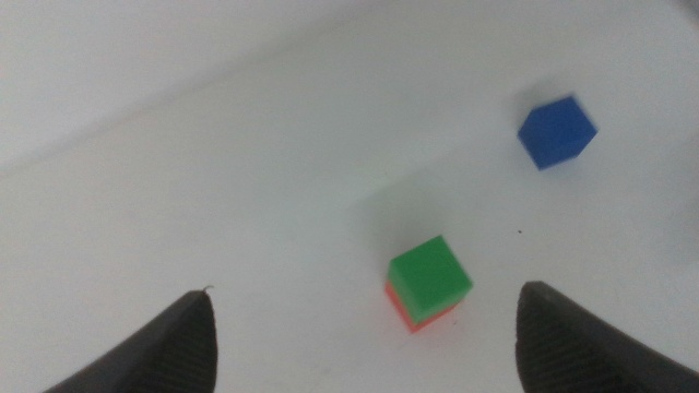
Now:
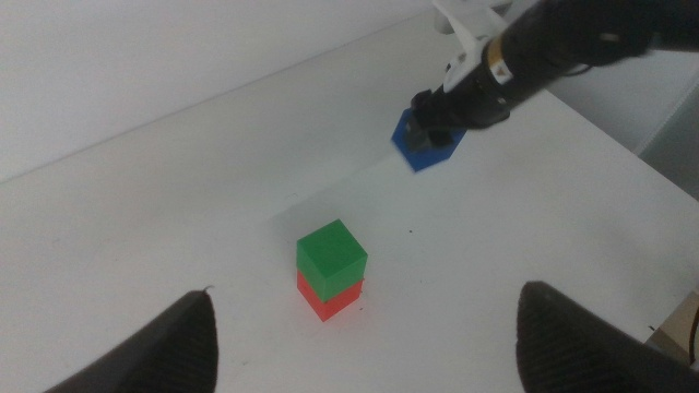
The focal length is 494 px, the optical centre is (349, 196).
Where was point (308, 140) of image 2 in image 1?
[405, 104]
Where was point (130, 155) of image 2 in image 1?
[208, 114]
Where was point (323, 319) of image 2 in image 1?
[412, 331]
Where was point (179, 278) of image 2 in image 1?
[258, 267]
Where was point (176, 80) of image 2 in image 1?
[258, 27]
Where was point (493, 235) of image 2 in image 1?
[623, 244]
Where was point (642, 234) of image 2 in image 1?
out of view
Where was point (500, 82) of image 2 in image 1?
moved
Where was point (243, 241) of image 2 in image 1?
[326, 228]
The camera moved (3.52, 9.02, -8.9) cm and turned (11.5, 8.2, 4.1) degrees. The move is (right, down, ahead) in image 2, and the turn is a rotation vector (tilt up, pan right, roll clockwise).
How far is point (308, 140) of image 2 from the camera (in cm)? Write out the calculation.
In image 1: (405, 104)
Lens distortion: small
Without the rotation = (405, 104) rotated by (-11.5, -8.2, -4.1) degrees = (330, 203)
Disparity in y = 203 - 140 = 63 px
Pixels from centre = 203 - 196 = 7 px
Depth = (focal length · move down - pixels from centre · move ahead) / disparity = (494 · 9.02 - 7 · (-8.9)) / 63 = (4455.88 - (-62.3)) / 63 = 4518.18 / 63 = 71.7 cm
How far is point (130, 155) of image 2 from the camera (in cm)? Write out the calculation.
In image 1: (208, 114)
Lens distortion: small
Without the rotation = (208, 114) rotated by (-11.5, -8.2, -4.1) degrees = (127, 226)
Disparity in y = 226 - 155 = 71 px
Pixels from centre = 226 - 196 = 30 px
Depth = (focal length · move down - pixels from centre · move ahead) / disparity = (494 · 9.02 - 30 · (-8.9)) / 71 = (4455.88 - (-267)) / 71 = 4722.88 / 71 = 66.5 cm
